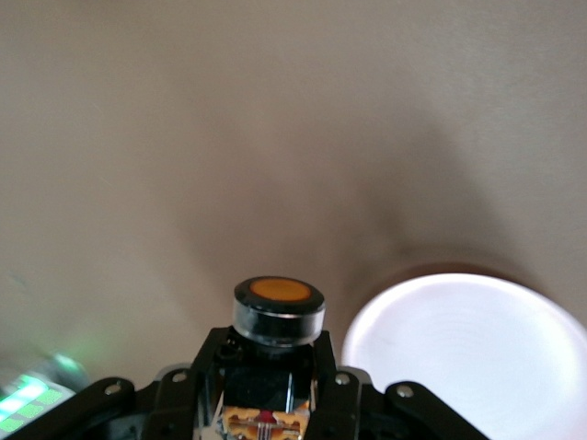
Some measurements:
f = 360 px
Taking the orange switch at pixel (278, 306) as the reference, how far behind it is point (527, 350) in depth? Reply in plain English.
It's 13.9 cm farther away.

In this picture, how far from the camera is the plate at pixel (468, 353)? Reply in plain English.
Maybe 28.1 cm.

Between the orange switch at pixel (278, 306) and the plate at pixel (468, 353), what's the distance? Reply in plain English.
That's roughly 22.7 cm.

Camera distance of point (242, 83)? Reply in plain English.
Roughly 30.6 cm.

